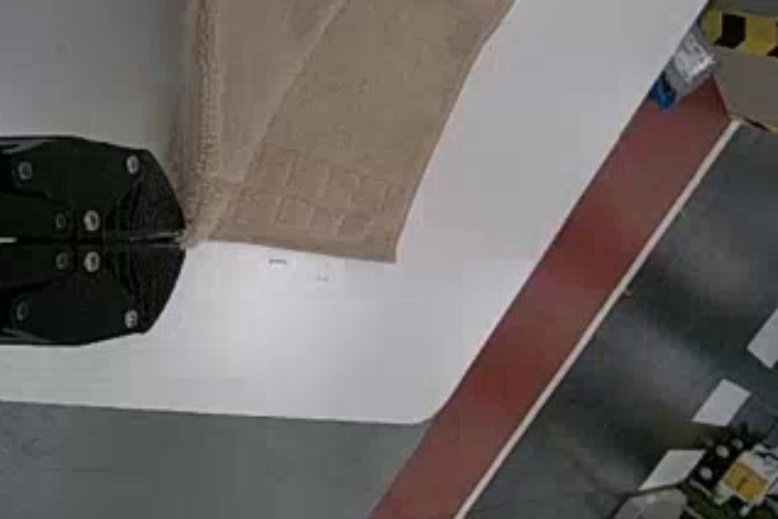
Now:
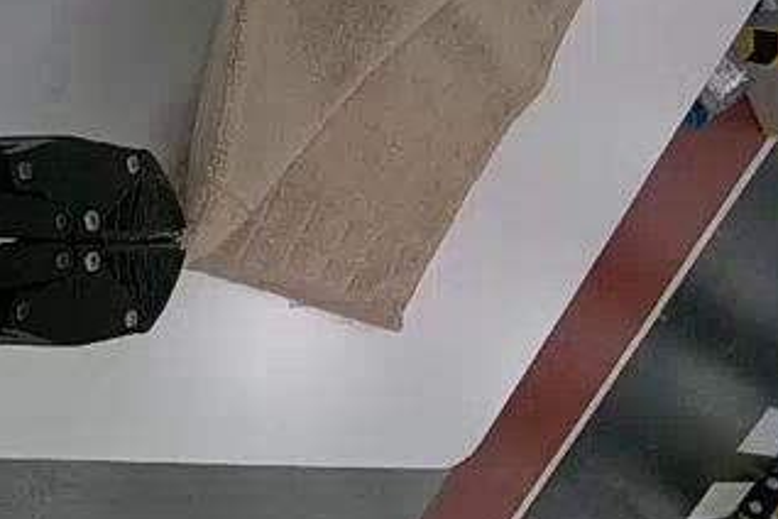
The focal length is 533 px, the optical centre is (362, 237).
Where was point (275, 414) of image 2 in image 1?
[261, 363]
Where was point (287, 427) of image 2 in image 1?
[272, 375]
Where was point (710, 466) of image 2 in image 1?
[665, 434]
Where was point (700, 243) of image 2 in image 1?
[665, 221]
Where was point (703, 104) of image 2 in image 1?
[670, 84]
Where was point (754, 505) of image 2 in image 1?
[705, 471]
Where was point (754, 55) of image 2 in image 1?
[722, 38]
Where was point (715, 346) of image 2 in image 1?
[675, 320]
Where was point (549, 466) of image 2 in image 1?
[515, 433]
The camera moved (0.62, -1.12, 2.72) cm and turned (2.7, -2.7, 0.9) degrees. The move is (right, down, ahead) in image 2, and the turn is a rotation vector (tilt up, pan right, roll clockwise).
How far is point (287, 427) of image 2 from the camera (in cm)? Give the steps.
Same point in image 1: (272, 375)
Lens distortion: small
Corrected for the turn = (272, 375) rotated by (-2.7, 2.7, -0.9) degrees = (299, 402)
Disparity in y = 402 − 427 = -25 px
Pixels from centre = 402 − 237 = 165 px
Depth = (focal length × move down − pixels from centre × move ahead) ÷ disparity = (533 × (-1.12) − 165 × 2.72) ÷ (-25) = (-596.96 − 448.8) ÷ (-25) = -1045.76 ÷ (-25) = 41.8 cm
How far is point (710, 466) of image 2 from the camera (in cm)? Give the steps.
Same point in image 1: (665, 434)
Lens distortion: small
Corrected for the turn = (665, 434) rotated by (-2.7, 2.7, -0.9) degrees = (709, 464)
Disparity in y = 464 − 466 = -2 px, too small to triangulate
Depth ≈ 493.0 cm
